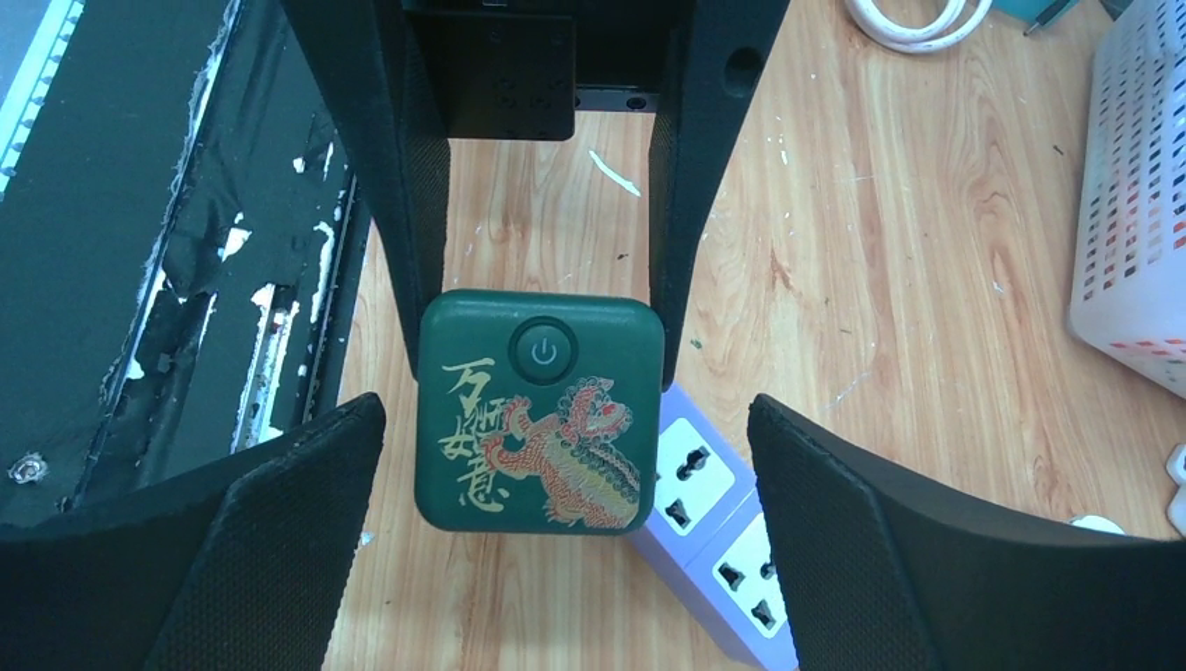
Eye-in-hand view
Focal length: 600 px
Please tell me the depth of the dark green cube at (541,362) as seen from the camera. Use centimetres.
It's about 14cm away.
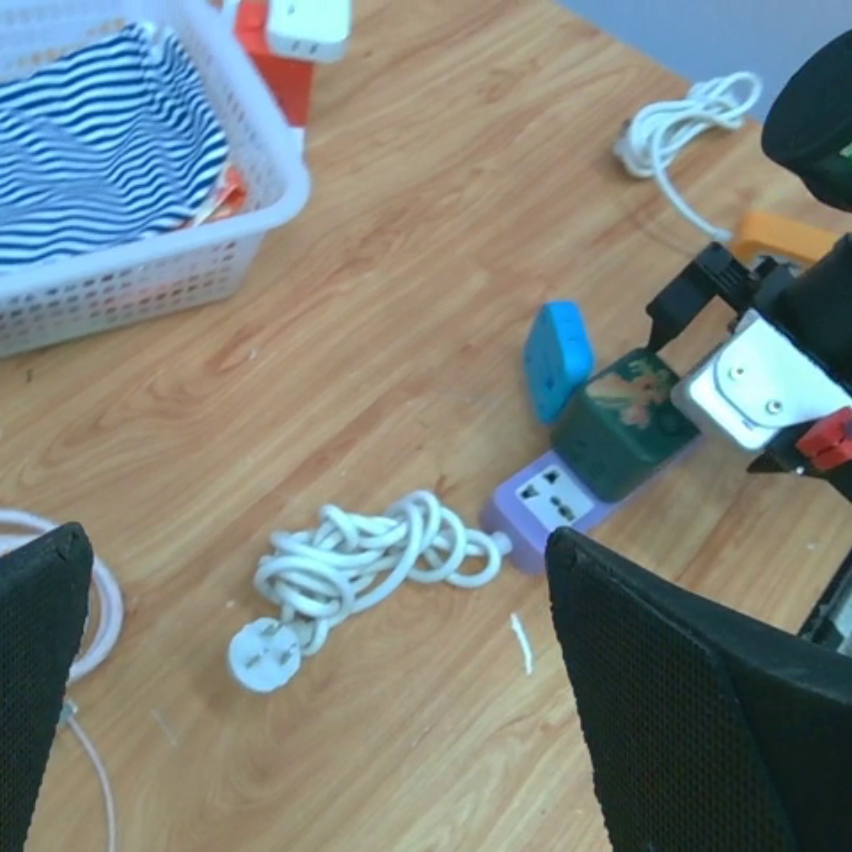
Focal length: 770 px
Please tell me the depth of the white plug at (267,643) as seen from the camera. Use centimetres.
It's about 37cm away.
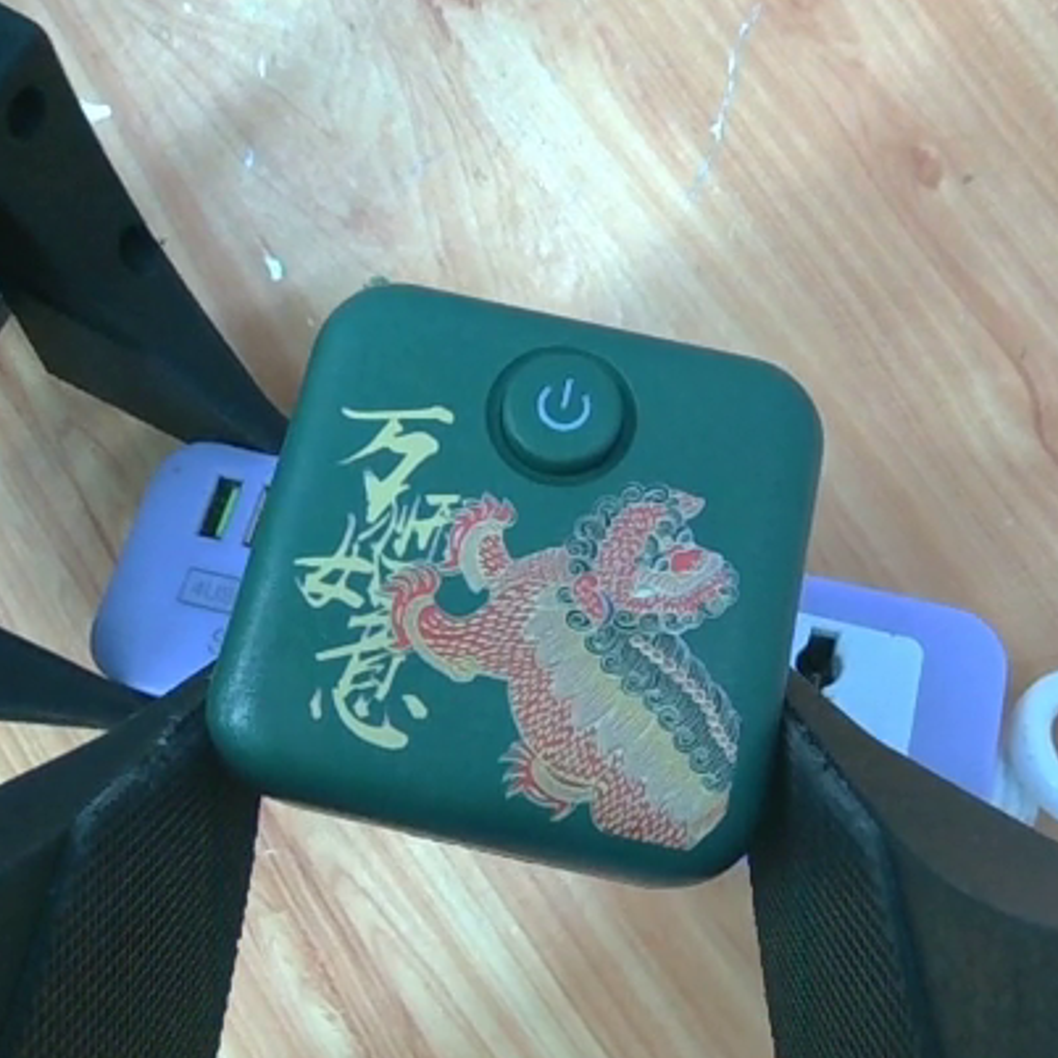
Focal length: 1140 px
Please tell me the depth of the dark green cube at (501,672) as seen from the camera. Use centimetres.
It's about 11cm away.
